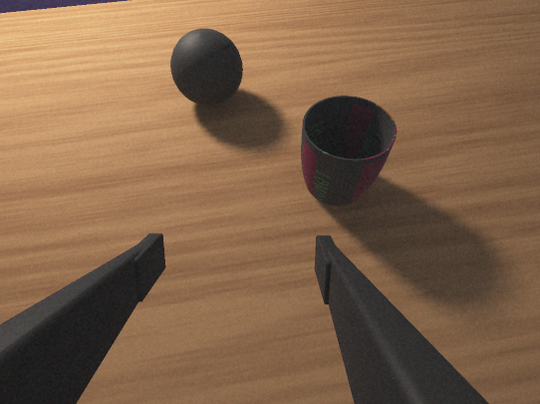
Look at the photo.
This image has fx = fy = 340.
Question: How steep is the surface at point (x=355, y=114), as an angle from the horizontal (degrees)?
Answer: 89

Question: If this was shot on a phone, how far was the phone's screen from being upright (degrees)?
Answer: 55

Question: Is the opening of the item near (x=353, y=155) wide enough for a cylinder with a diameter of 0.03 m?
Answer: yep

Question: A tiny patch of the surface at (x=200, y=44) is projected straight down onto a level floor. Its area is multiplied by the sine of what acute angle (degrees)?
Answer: 70

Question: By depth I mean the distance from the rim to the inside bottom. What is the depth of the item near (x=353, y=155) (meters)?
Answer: 0.06

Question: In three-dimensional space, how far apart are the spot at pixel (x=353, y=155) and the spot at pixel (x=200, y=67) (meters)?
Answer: 0.15

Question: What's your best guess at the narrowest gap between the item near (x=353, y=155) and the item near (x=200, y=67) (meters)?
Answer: 0.09

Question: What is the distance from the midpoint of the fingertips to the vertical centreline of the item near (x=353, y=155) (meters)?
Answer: 0.13

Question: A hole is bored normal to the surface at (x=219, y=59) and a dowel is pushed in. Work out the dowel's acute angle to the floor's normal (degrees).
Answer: 49

